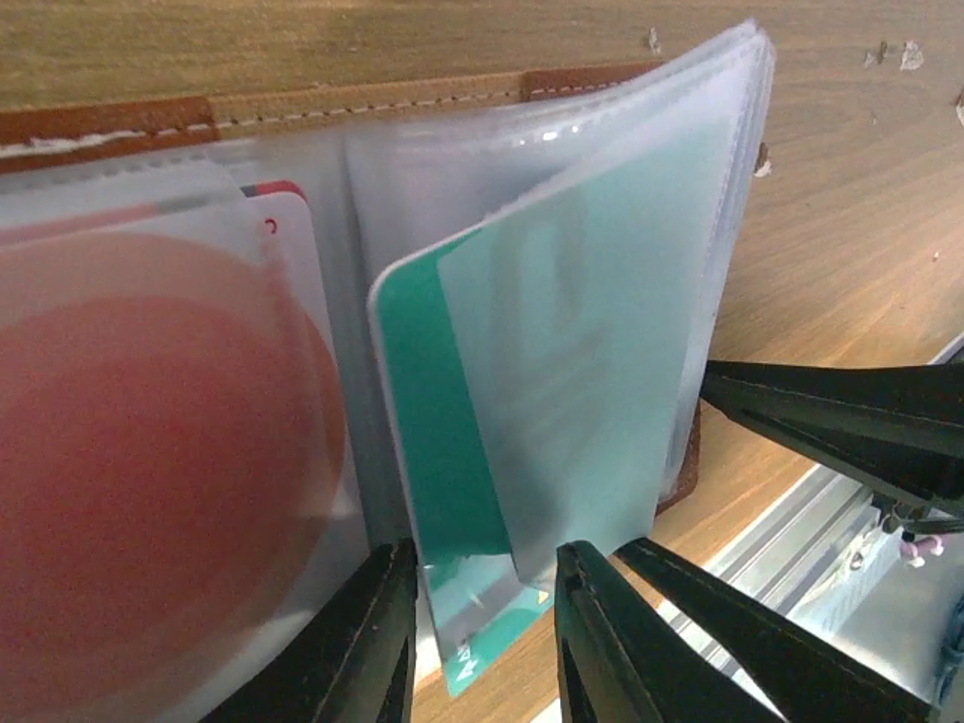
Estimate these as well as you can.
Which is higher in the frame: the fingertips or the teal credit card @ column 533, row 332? the teal credit card @ column 533, row 332
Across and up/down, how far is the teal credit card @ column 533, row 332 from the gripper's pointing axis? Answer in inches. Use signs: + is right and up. [0.3, 1.4]
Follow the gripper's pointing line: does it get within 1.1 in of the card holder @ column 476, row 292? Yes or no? no
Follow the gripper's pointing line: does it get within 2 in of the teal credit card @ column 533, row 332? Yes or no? yes
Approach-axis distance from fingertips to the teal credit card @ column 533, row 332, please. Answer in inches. 0.6
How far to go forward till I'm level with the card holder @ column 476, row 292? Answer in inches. 0.4
